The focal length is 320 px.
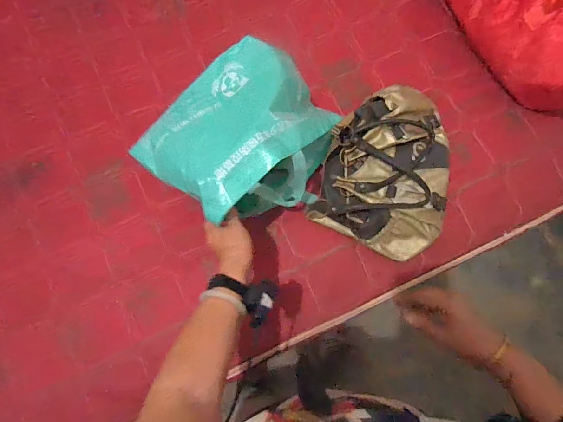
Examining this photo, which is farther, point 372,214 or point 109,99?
point 109,99

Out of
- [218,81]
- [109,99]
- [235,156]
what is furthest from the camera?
[109,99]

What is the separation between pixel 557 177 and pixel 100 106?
1.09 metres

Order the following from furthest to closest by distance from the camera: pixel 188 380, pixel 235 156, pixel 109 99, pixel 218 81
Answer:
pixel 109 99, pixel 218 81, pixel 235 156, pixel 188 380

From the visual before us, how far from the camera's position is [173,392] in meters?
0.36

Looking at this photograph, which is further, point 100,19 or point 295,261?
point 100,19

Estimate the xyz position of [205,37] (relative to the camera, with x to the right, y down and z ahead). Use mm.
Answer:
(-198, -457, 880)

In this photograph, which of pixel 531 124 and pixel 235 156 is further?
pixel 531 124

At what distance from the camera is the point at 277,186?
65.8 cm

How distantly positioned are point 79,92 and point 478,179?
0.99 meters

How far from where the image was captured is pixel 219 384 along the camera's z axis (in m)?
0.40

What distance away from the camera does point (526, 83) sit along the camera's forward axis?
673 millimetres

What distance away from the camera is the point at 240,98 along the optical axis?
1.962ft

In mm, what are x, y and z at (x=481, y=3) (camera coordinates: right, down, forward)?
(414, -427, 668)

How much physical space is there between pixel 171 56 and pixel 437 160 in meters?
0.72

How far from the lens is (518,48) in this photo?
654 mm

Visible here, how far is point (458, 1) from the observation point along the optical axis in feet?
2.29

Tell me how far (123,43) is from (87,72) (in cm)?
12.4

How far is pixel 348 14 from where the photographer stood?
835mm

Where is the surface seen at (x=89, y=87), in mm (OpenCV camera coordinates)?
(-485, -312, 855)

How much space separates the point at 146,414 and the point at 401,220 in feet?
1.72

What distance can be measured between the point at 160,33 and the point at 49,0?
32.7cm

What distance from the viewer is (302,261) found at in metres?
0.70
